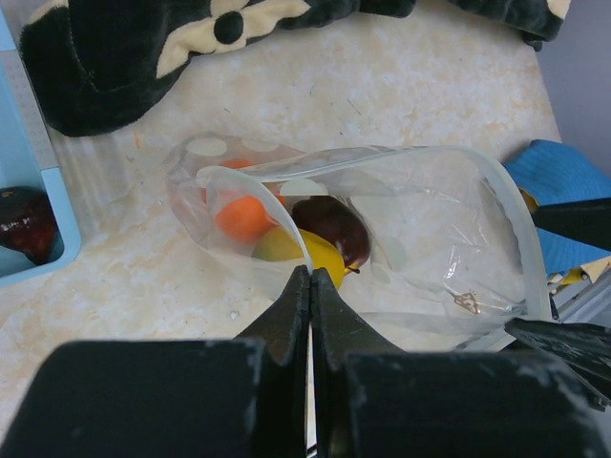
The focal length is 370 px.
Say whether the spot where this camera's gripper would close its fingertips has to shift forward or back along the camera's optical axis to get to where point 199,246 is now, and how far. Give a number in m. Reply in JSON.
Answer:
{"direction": "forward", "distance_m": 0.208}

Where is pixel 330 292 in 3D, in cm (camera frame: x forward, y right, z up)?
(11.5, 0.6, -1.9)

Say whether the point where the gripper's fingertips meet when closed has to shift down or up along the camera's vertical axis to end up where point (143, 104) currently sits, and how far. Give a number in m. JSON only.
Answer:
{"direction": "up", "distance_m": 0.121}

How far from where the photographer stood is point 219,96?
376 mm

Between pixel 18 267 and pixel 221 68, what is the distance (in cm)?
25.6

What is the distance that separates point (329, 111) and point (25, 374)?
38.0cm

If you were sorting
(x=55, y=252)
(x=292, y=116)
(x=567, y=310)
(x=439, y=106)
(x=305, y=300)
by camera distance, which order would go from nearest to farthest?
(x=305, y=300), (x=55, y=252), (x=292, y=116), (x=439, y=106), (x=567, y=310)

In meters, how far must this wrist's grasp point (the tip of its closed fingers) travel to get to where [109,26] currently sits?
0.232

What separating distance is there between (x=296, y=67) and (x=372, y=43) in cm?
11.6

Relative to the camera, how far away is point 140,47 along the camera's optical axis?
0.269 metres

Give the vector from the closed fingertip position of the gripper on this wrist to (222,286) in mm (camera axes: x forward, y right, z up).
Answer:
(216, -87, -37)

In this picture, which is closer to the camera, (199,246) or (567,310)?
(199,246)

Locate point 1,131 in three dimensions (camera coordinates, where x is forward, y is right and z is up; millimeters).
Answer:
(297, -249, 79)

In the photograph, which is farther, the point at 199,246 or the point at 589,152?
the point at 589,152

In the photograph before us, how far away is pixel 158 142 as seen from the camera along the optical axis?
1.147 feet

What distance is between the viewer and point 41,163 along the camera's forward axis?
0.240 meters

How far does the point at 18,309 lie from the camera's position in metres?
0.297

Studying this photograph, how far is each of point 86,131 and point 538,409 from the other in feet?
1.132

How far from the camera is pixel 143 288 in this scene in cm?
33.6

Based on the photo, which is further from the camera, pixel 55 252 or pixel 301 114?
pixel 301 114

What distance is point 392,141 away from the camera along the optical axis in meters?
0.462

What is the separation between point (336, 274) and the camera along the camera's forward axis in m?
0.263

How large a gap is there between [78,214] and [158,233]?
67 millimetres

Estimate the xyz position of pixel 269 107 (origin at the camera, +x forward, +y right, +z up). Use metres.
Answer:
(0.398, -0.044, 0.131)

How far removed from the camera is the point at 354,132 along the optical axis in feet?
1.444

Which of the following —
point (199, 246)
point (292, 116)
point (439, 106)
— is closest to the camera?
point (199, 246)
